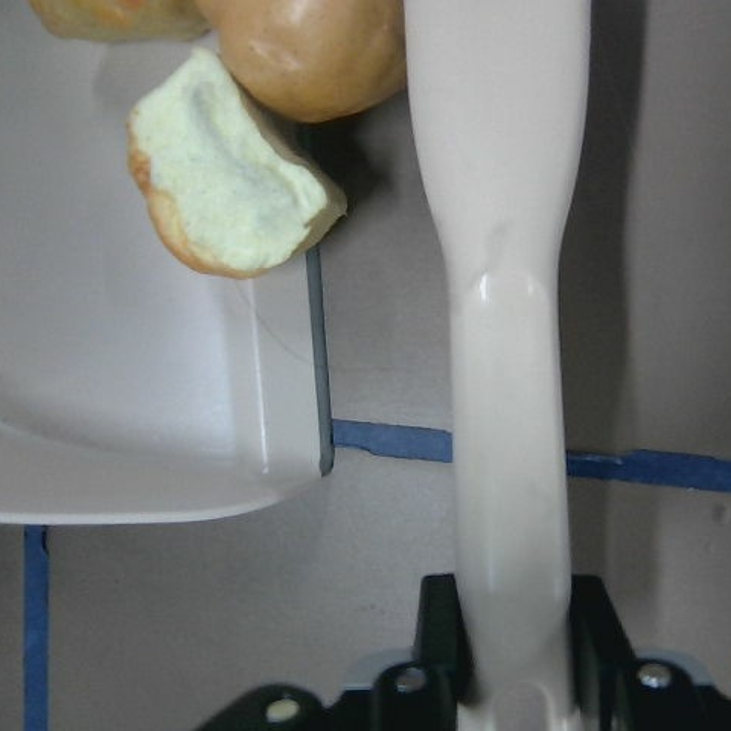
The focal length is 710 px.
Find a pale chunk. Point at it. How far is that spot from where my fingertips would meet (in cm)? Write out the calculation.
Where the fingertips would meet: at (510, 620), depth ≈ 16.0 cm
Pale chunk: at (229, 177), depth ≈ 18.7 cm
Ahead = object depth - fingertip depth = 18.7 - 16.0 = 2.7 cm
Right of the fingertips ≈ -7.2 cm
Down from the fingertips ≈ -10.7 cm
Total distance = √(ahead² + right² + down²) = √(2.7² + (-7.2)² + (-10.7)²) = 13.2 cm
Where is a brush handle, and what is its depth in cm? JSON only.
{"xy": [503, 303], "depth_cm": 14.0}
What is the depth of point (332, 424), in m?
0.223
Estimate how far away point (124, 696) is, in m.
0.244
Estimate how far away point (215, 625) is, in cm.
23.5
